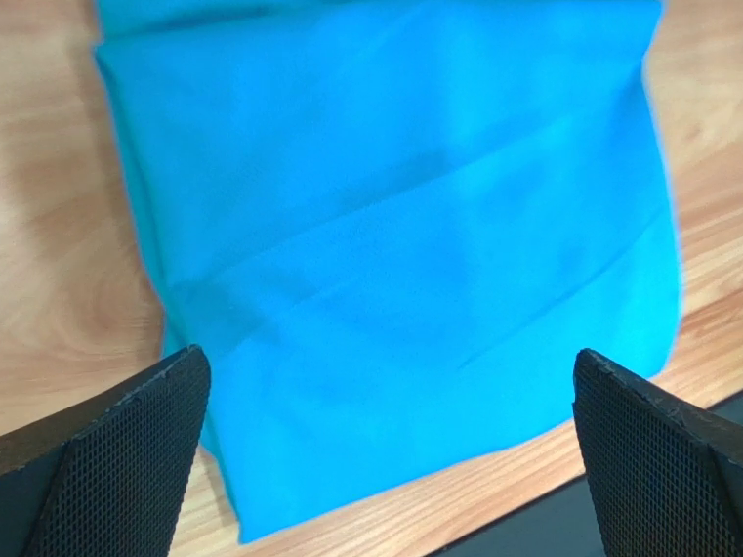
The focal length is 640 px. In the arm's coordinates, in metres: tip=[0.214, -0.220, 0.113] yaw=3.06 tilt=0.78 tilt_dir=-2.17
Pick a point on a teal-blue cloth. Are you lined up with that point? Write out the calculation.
Teal-blue cloth: at (398, 191)
Where the gripper would land if lowered straight down: (286, 288)
Offset right in the image ≈ 0.042 m
Offset up in the image ≈ 0.033 m
Image right, in the arm's axes = (cos(yaw), sin(yaw)) = (cos(3.06), sin(3.06)) = (-0.997, 0.082)
Image up, in the arm's axes = (-sin(yaw), cos(yaw)) = (-0.082, -0.997)
Move = offset right × image right + offset up × image up = 0.042 × (-0.997, 0.082) + 0.033 × (-0.082, -0.997) = (-0.045, -0.029) m
Goal = tip + move = (0.214, -0.220) + (-0.045, -0.029) = (0.169, -0.249) m
Distance to move = √((-0.045)² + (-0.029)²) = 0.054 m
Lined up (within 0.02 m)? 0.054 ≥ 0.02, so no
